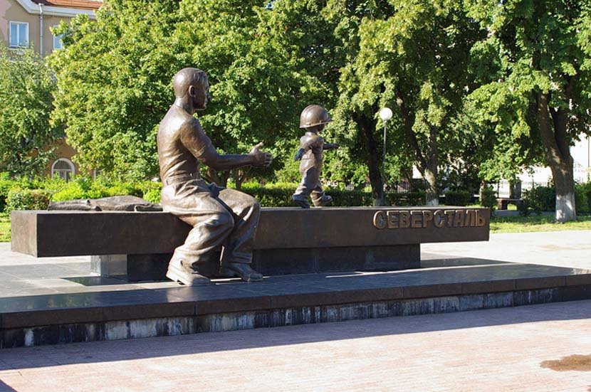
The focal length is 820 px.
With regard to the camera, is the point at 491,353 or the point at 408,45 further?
the point at 408,45

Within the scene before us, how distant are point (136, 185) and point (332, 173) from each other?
14.7 m

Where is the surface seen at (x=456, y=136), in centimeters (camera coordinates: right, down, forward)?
(653, -242, 3303)

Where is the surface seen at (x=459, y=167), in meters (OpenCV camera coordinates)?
(8.63, -1.50, 42.94)

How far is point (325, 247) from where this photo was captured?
1060cm

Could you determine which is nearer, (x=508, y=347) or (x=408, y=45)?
(x=508, y=347)

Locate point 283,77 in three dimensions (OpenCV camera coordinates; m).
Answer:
(-0.40, -3.82, 26.23)

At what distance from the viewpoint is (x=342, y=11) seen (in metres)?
30.2

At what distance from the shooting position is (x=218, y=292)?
27.4 feet

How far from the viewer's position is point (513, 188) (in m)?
46.9

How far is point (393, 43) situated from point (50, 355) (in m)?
21.4

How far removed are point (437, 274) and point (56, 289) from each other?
4.69 m

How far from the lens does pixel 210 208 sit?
29.2 ft

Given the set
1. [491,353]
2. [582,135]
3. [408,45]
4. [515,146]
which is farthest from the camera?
[582,135]

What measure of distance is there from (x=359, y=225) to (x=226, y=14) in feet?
60.6

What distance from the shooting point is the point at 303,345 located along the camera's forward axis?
7.35m

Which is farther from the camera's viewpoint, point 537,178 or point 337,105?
point 537,178

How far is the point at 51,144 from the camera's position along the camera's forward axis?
1757 inches

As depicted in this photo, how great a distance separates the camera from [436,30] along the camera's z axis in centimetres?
2850

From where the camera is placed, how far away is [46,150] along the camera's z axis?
151 feet

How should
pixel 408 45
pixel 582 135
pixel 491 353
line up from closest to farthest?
pixel 491 353 < pixel 408 45 < pixel 582 135

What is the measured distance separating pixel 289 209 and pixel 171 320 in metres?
2.83

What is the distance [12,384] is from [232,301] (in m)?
2.58
